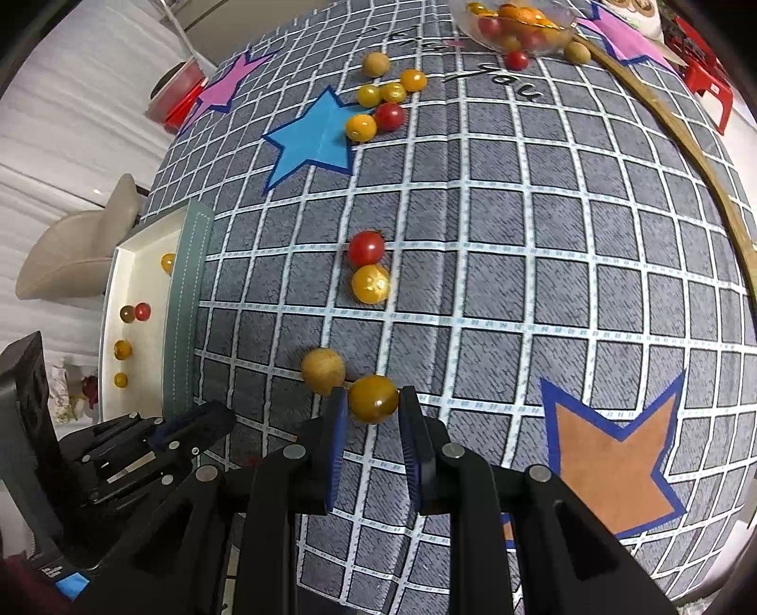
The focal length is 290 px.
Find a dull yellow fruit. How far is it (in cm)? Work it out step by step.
Pixel: (324, 370)
Opposite edges: (305, 383), (341, 356)
Apparent size = sqrt((341 - 305)^2 + (383 - 356)^2) = 45 px
True size: about 2.5 cm
Depth = focal length * true size / apparent size = 290 * 2.5 / 45 = 16.1 cm
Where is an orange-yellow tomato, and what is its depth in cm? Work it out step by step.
Pixel: (374, 396)
Opposite edges: (354, 413), (392, 382)
Apparent size = sqrt((392 - 354)^2 + (413 - 382)^2) = 49 px
True size: about 2.1 cm
Depth = focal length * true size / apparent size = 290 * 2.1 / 49 = 12.4 cm
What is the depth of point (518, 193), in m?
0.148
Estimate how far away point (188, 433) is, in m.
0.137
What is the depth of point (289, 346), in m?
0.189
